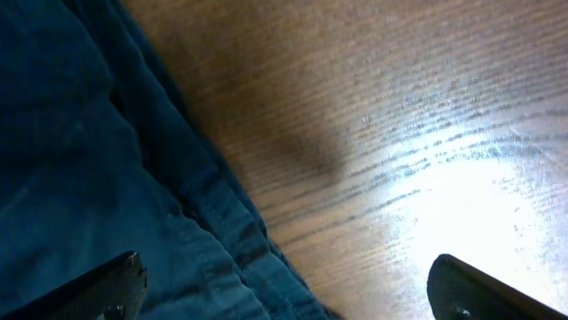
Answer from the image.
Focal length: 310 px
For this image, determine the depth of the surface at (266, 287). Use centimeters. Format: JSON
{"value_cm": 13.7}

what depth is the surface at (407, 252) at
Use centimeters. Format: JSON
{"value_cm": 13.8}

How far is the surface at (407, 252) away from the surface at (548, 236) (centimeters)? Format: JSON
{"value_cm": 6.6}

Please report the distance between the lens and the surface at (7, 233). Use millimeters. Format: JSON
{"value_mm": 120}

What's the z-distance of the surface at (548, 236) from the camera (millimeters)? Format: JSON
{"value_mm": 140}

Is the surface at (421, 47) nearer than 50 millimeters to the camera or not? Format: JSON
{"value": false}

